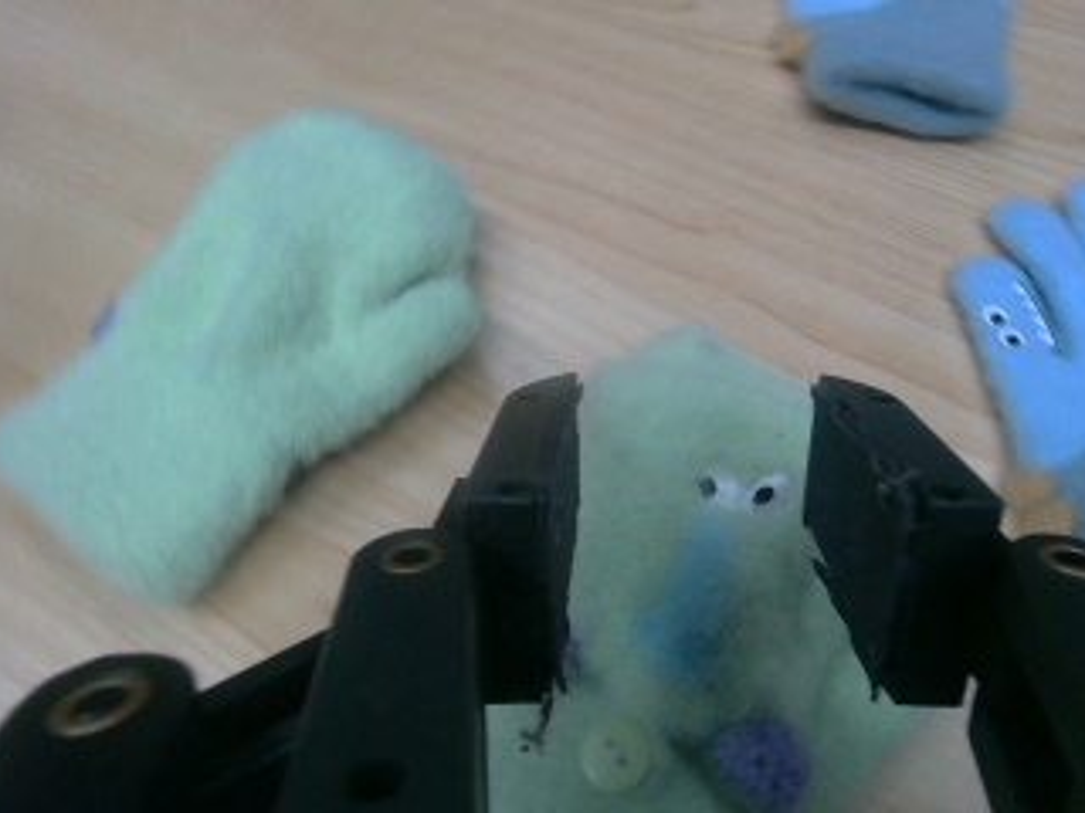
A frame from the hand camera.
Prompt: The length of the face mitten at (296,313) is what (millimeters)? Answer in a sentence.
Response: In the real world, the longest dimension of the face mitten at (296,313) is about 108mm.

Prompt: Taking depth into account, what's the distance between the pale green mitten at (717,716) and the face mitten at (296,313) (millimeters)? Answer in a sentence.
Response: distance from the pale green mitten at (717,716) to the face mitten at (296,313) is roughly 117mm

